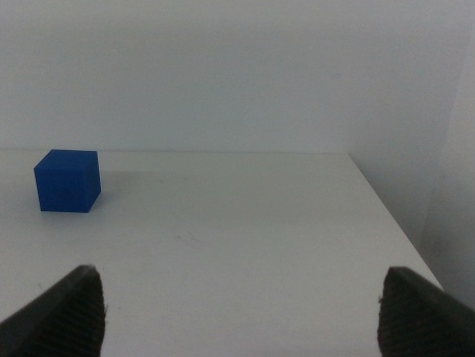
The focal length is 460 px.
How far to the side of the end effector does the blue cube lie (cm)? Use a full sentence.
Answer: The left-right offset of the blue cube with respect to the end effector is 16.3 cm to the left.
Tell me the distance from the viewpoint to the blue cube. Report lengths in cm. Use a full sentence.
Answer: The blue cube lies at roughly 47.5 cm from the camera.
